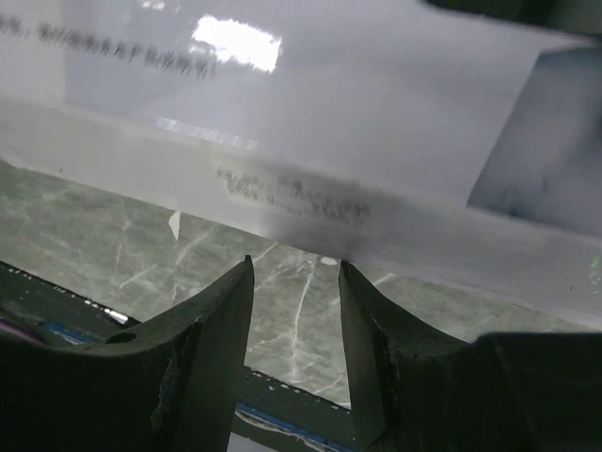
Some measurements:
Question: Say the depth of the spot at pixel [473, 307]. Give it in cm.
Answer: About 19 centimeters.

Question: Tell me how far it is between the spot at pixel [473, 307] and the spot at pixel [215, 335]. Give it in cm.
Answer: About 14 centimeters.

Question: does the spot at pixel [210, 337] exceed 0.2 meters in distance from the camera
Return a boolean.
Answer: False

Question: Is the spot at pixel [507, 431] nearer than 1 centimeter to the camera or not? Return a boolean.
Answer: False

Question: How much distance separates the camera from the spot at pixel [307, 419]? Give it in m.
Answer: About 0.30 meters.

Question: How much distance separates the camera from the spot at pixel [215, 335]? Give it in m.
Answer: About 0.09 meters.

